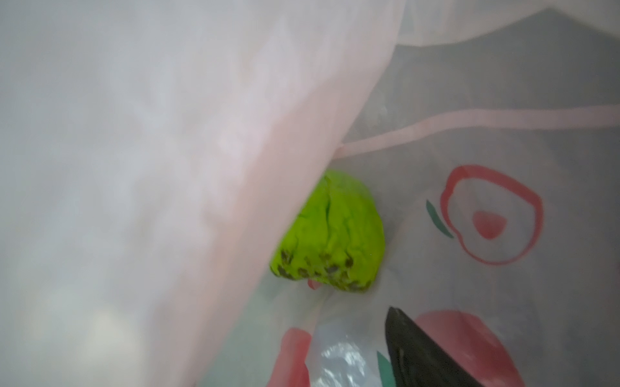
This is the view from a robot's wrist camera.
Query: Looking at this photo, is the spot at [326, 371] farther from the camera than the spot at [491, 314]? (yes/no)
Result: yes
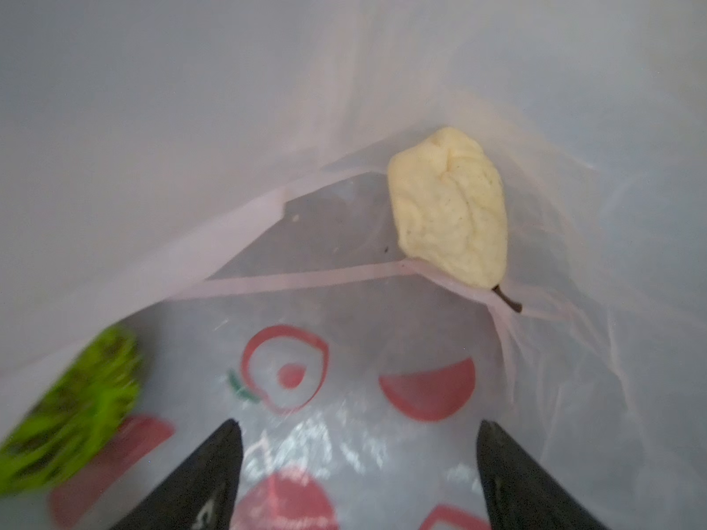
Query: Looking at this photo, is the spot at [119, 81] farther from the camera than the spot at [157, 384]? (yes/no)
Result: yes
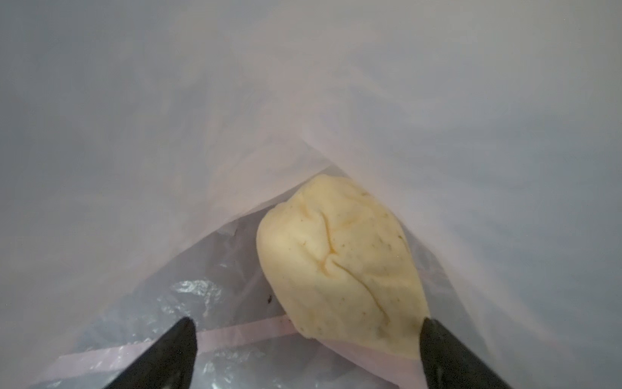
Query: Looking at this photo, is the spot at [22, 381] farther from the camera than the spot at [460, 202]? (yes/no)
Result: no
